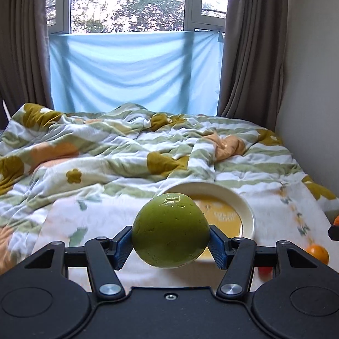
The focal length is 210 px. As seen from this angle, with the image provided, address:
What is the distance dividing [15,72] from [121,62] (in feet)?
2.609

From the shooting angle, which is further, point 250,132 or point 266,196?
point 250,132

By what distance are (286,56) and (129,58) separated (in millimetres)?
1098

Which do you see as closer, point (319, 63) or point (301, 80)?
point (319, 63)

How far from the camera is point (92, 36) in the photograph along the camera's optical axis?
1.173 metres

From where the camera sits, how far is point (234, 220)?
0.386 metres

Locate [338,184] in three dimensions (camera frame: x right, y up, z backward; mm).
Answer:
(824, -55, -756)

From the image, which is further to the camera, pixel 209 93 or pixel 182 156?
pixel 209 93

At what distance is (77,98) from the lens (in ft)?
4.691

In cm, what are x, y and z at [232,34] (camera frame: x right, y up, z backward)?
(40.6, 88.8, -108.4)

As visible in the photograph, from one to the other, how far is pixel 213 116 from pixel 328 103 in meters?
0.760

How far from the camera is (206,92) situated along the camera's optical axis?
4.930ft

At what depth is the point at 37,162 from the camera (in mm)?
794

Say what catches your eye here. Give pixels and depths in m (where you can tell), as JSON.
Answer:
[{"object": "green apple", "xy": [170, 229], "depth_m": 0.112}, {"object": "loose orange", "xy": [317, 253]}, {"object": "plate", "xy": [247, 211], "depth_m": 0.379}, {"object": "table", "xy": [126, 211], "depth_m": 0.406}]

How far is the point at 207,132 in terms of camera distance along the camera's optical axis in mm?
1051

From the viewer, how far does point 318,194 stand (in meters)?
0.584

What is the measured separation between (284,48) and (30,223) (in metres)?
1.689

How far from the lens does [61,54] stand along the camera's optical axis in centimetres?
120.8
